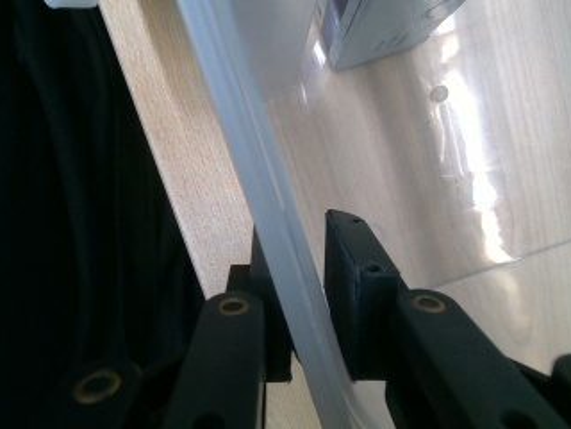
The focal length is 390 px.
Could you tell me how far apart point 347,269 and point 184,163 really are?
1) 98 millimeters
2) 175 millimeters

1)

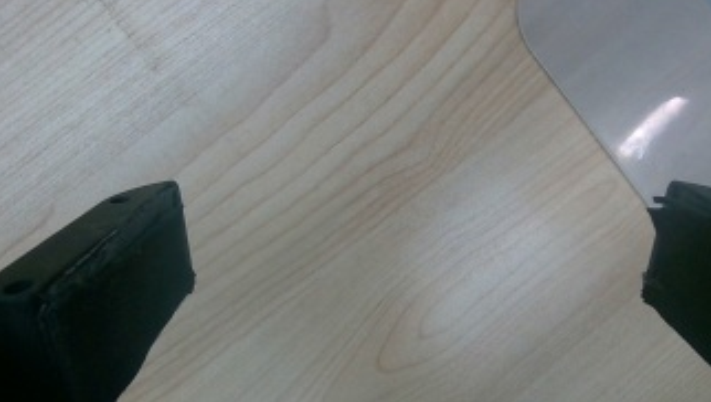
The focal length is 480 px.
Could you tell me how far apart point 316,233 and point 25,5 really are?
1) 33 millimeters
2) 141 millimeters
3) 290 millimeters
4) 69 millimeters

2)

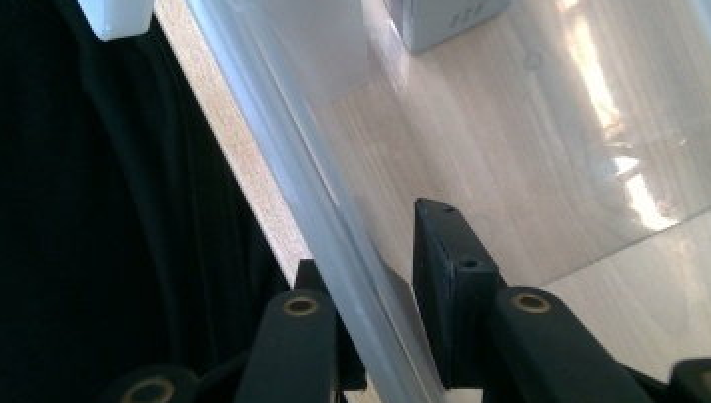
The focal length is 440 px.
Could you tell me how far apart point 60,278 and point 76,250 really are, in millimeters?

10 millimeters

